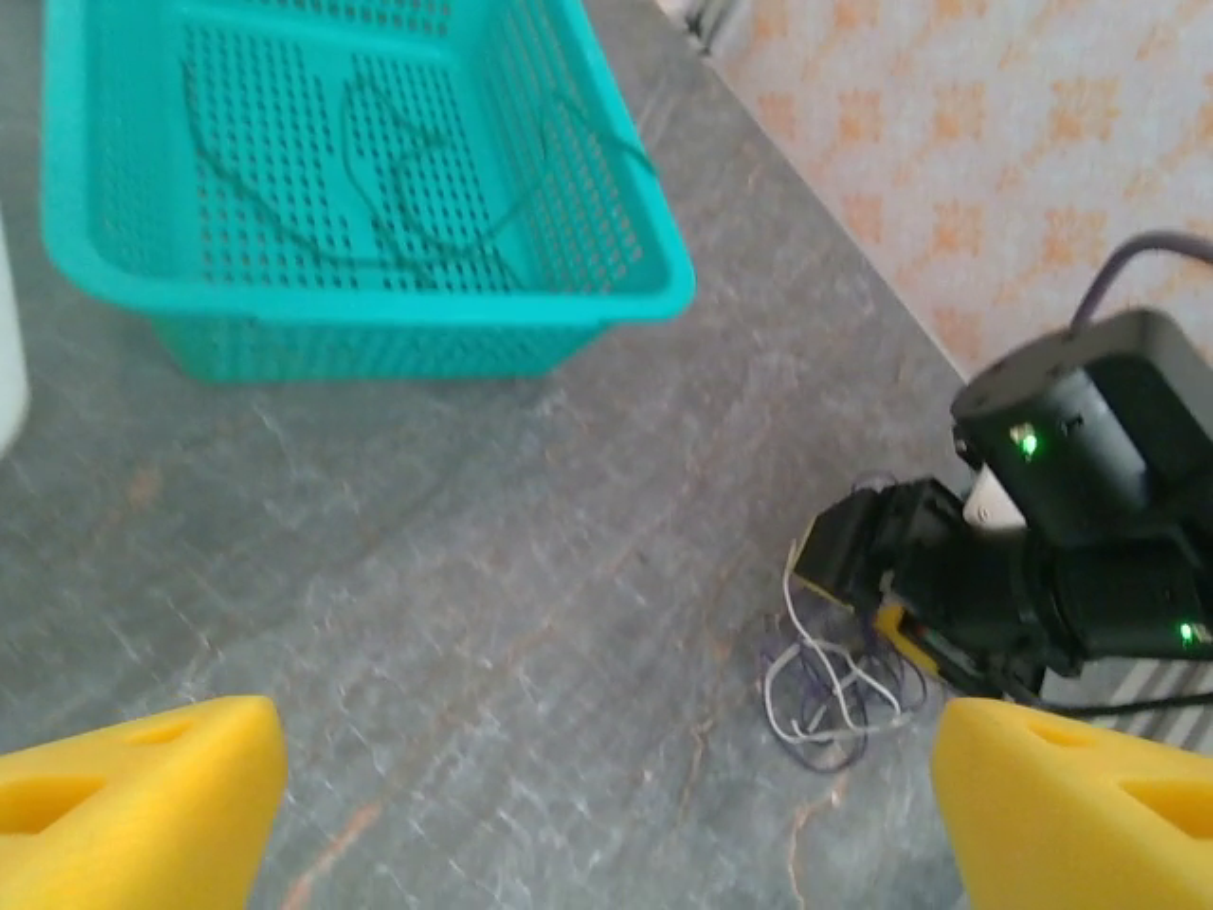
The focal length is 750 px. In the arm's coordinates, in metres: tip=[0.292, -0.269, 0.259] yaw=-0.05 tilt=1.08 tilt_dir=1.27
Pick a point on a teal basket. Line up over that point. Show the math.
Teal basket: at (326, 188)
Where the gripper would land: (346, 867)
Gap right in the picture ≈ -0.073 m
Gap up in the picture ≈ 0.347 m
Picture right, in the arm's axes = (cos(yaw), sin(yaw)) = (cos(-0.05), sin(-0.05)) = (0.999, -0.050)
Picture up, in the arm's axes = (-sin(yaw), cos(yaw)) = (0.050, 0.999)
Move = gap right × picture right + gap up × picture up = -0.073 × (0.999, -0.050) + 0.347 × (0.050, 0.999) = (-0.056, 0.350) m
Goal = tip + move = (0.292, -0.269) + (-0.056, 0.350) = (0.236, 0.081) m
Distance to move = √((-0.056)² + 0.350²) = 0.354 m
Lined up to begin with (within 0.02 m)? 0.354 ≥ 0.02, so no
